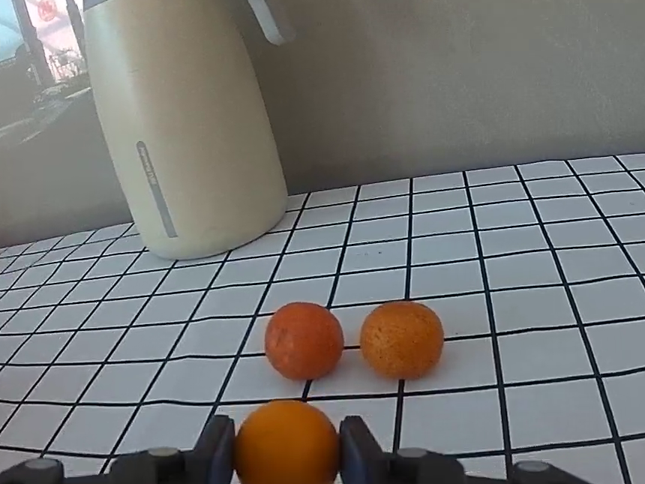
How wide is the round orange at (x=302, y=341) from the gripper's point of view?
A: 3.8 cm
B: 6.9 cm
Answer: A: 3.8 cm
Give me the depth of the round orange at (x=302, y=341).
A: 57.7 cm
B: 26.3 cm
C: 12.0 cm
Answer: B: 26.3 cm
camera to the small orange at (x=286, y=449) distance pls
A: 6.1 cm
B: 12.2 cm
C: 49.4 cm
D: 24.6 cm
Answer: B: 12.2 cm
